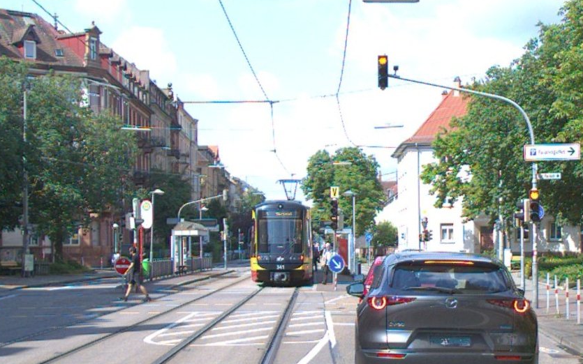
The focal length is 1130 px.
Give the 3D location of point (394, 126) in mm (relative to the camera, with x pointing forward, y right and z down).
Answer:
(65078, 5973, -3053)

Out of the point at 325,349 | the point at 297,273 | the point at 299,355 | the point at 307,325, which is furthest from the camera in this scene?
the point at 297,273

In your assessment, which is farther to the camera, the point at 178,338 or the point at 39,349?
the point at 178,338

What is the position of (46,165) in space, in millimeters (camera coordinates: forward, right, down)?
(63089, -13224, -813)

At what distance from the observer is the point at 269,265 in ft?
153

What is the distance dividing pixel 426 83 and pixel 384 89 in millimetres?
1174

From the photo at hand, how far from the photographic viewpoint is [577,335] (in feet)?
65.3

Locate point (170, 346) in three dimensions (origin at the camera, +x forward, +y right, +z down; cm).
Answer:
(1836, -195, 253)

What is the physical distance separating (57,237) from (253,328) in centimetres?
5812

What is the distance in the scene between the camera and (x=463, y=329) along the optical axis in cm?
1037

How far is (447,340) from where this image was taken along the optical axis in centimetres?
1016

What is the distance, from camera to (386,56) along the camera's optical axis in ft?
99.1

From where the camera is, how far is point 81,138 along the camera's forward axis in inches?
3030

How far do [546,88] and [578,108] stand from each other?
7.19 m

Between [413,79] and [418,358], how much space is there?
67.9 ft

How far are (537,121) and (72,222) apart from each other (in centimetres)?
4035

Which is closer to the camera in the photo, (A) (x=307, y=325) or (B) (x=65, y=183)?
(A) (x=307, y=325)

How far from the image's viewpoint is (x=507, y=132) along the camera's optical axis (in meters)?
49.3

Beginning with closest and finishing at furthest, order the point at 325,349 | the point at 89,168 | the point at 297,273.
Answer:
1. the point at 325,349
2. the point at 297,273
3. the point at 89,168

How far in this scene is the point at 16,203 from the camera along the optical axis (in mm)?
71148

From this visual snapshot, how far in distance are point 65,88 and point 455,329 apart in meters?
70.1

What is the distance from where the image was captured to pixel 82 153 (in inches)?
2925

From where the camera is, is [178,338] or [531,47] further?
[531,47]
